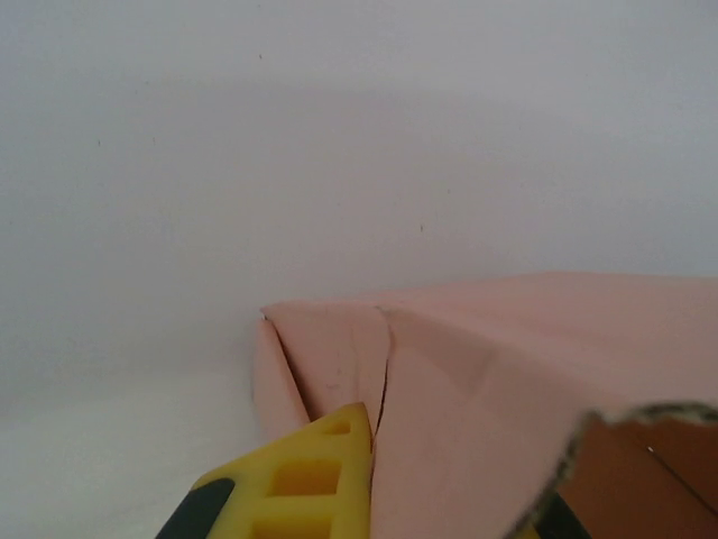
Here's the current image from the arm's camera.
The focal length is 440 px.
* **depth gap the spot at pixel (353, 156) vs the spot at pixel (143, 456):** 6.4 centimetres.
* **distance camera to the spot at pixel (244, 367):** 17.0 centimetres.
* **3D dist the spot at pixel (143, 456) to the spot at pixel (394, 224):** 14.1 centimetres.
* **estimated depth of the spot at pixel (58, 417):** 14.4 centimetres.
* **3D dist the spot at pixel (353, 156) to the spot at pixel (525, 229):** 10.6 centimetres.
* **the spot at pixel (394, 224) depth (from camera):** 21.3 centimetres.
